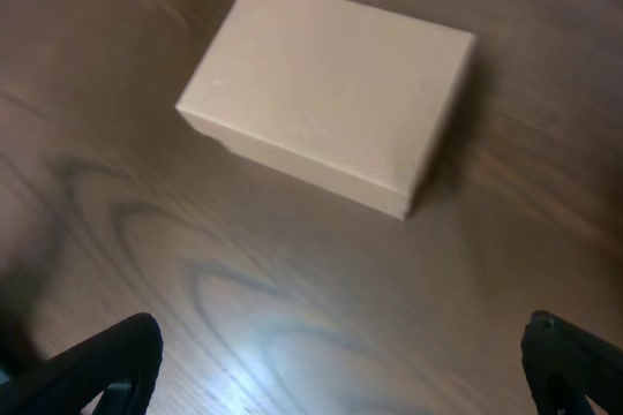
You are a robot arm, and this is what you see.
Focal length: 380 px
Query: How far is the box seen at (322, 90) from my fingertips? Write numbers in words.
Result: nine inches
